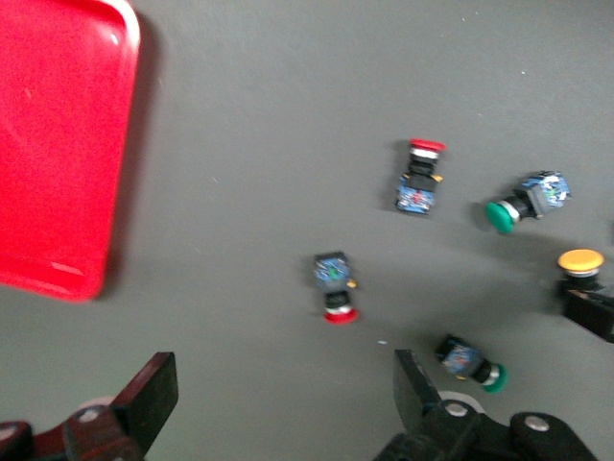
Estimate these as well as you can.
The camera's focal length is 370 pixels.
how far is it pixel (399, 34) to pixel (24, 197)
Use meters. Reply in plain English.

The vector from pixel (399, 34) to pixel (24, 197) has a length of 0.455 m.

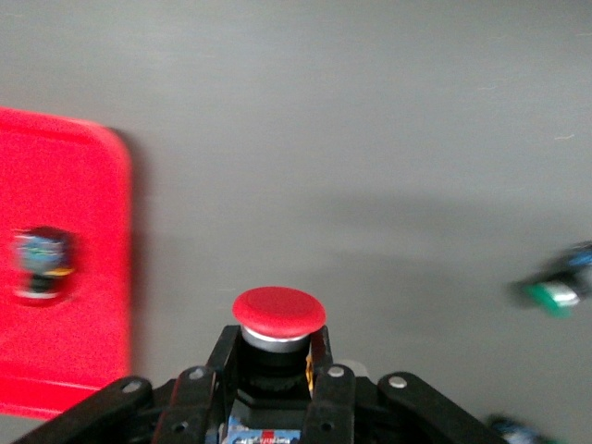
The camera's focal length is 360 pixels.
how far is it pixel (327, 324) to pixel (332, 104)
Use meters. Reply in plain English.

The vector from pixel (327, 324) to pixel (332, 104) has a length of 0.222 m.

